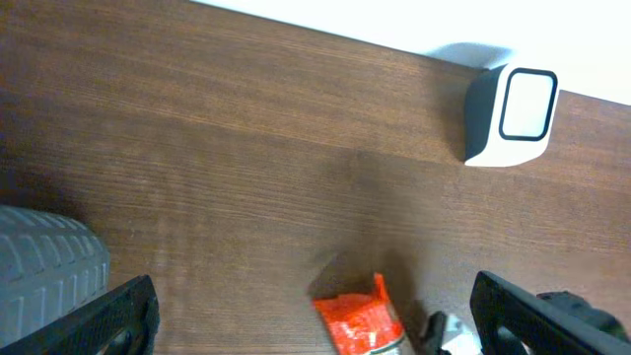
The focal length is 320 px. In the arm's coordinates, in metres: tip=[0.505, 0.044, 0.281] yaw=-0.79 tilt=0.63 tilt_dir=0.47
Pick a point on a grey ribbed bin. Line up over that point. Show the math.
Grey ribbed bin: at (53, 252)
Spot straight below the gripper: (260, 239)
Gap right in the image ≈ -0.156 m
Gap up in the image ≈ -0.004 m
Image right, in the arm's axes = (cos(yaw), sin(yaw)) = (cos(-0.79), sin(-0.79)) = (0.704, -0.710)
Image up, in the arm's axes = (-sin(yaw), cos(yaw)) = (0.710, 0.704)
Move = gap right · image right + gap up · image up = -0.156 · (0.704, -0.710) + (-0.004) · (0.710, 0.704) = (-0.113, 0.108) m
Goal = tip + move = (0.505, 0.044) + (-0.113, 0.108) = (0.392, 0.152) m
Length of the move = √((-0.113)² + 0.108²) = 0.156 m
Lined up before moving (within 0.02 m)? 0.156 ≥ 0.02, so no
